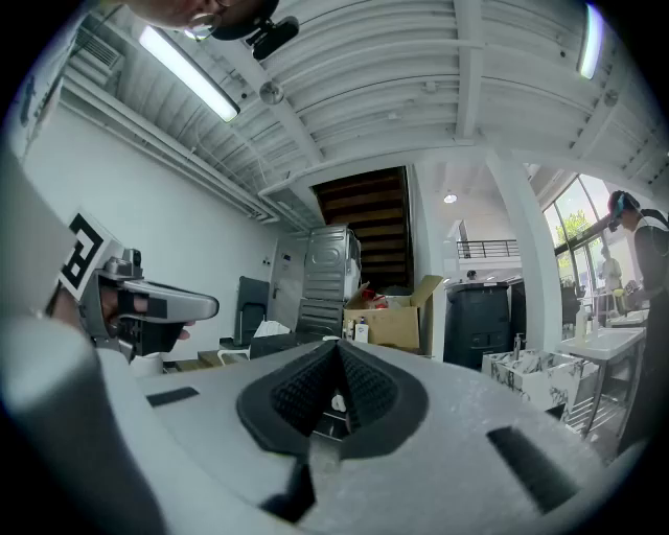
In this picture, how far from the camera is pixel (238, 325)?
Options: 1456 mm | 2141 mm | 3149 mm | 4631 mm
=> 2141 mm
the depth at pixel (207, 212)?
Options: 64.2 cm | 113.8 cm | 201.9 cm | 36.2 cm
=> 201.9 cm
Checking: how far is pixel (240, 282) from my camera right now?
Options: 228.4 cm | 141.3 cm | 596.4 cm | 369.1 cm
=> 228.4 cm
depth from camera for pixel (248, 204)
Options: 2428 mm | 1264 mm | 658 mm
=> 2428 mm
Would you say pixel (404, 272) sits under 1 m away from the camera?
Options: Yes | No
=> No
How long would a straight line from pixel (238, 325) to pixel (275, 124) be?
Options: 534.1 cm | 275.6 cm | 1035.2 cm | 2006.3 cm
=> 275.6 cm
